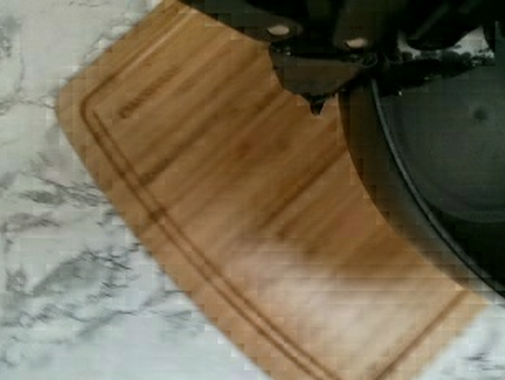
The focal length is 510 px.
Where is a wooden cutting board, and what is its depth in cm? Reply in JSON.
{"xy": [221, 169], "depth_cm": 33.1}
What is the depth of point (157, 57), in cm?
33.8
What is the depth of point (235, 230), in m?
0.328
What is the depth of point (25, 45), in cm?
35.4
